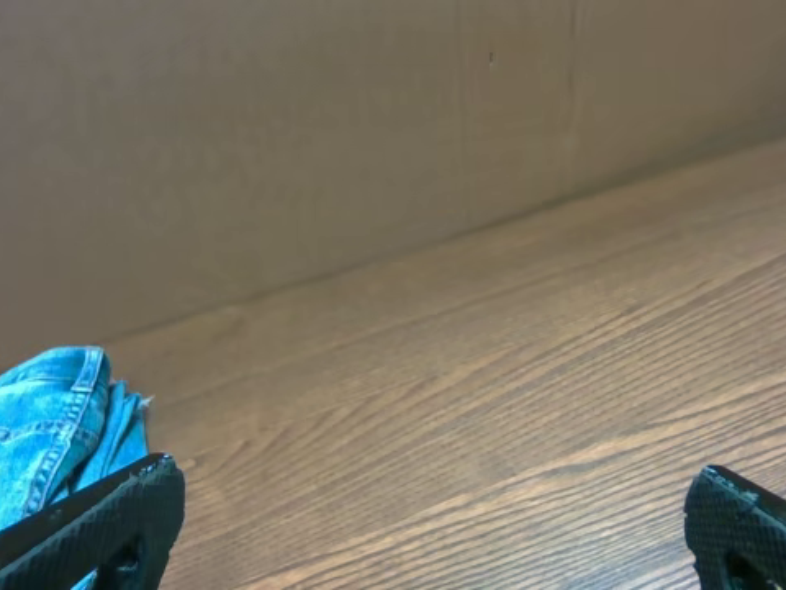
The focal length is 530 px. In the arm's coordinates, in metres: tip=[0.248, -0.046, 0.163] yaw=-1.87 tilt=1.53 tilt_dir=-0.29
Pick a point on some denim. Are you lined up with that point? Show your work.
Denim: at (41, 433)
Going straight down, the gripper lands: below the image
Offset right in the image ≈ -0.283 m
Offset up in the image ≈ 0.189 m
Image right, in the arm's axes = (cos(yaw), sin(yaw)) = (cos(-1.87), sin(-1.87)) = (-0.295, -0.956)
Image up, in the arm's axes = (-sin(yaw), cos(yaw)) = (0.956, -0.295)
Move = offset right × image right + offset up × image up = -0.283 × (-0.295, -0.956) + 0.189 × (0.956, -0.295) = (0.264, 0.215) m
Goal = tip + move = (0.248, -0.046) + (0.264, 0.215) = (0.512, 0.169) m
Length of the move = √(0.264² + 0.215²) = 0.340 m
Lined up (within 0.02 m)? 0.340 ≥ 0.02, so no
